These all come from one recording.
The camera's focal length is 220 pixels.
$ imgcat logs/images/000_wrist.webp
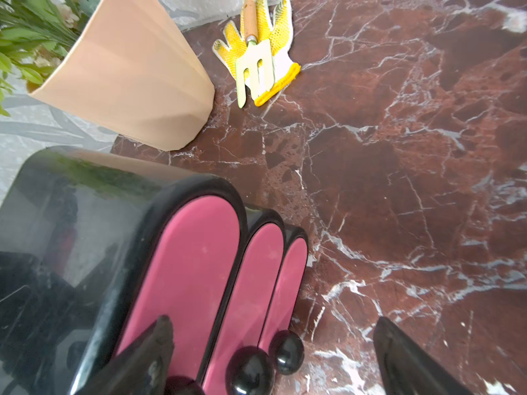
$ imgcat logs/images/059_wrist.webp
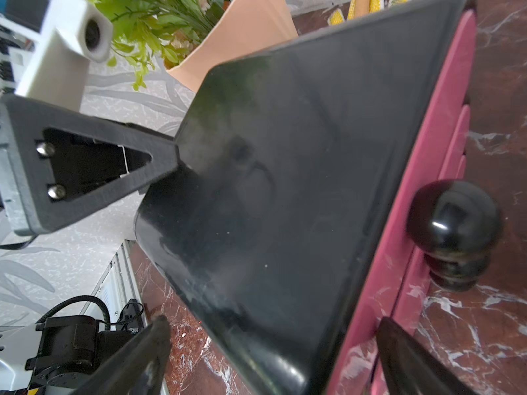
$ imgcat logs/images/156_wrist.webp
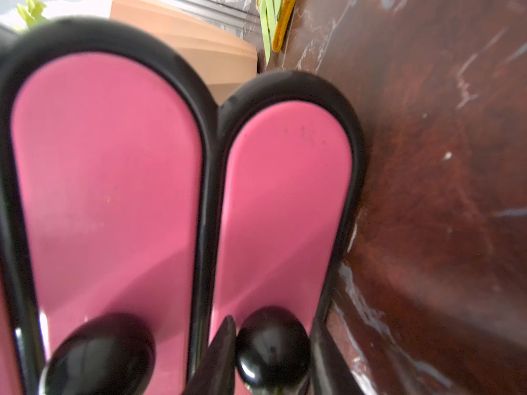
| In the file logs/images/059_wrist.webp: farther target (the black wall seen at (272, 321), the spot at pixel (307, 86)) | The spot at pixel (307, 86) |
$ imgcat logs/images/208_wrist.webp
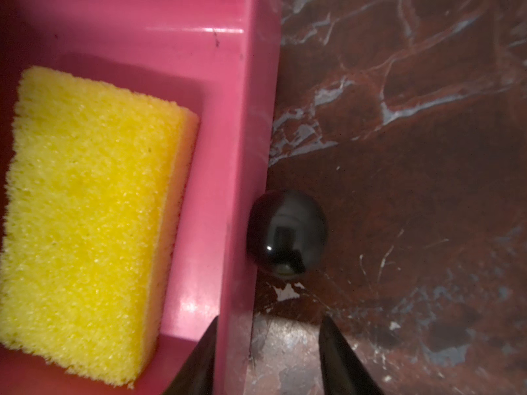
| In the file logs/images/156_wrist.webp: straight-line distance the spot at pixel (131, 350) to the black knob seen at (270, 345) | 0.046 m |
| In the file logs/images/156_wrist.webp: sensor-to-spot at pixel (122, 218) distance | 0.075 m |
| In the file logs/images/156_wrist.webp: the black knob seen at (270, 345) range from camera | 0.079 m |
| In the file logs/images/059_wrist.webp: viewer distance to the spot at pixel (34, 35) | 0.144 m |
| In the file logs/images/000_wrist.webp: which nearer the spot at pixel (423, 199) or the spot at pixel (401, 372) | The spot at pixel (401, 372) |
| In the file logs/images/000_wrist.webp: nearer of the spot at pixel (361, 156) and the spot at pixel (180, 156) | The spot at pixel (361, 156) |
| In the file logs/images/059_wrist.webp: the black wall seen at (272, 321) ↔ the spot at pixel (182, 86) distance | 0.654 m |
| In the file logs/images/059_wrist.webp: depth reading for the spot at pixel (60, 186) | 0.124 m |
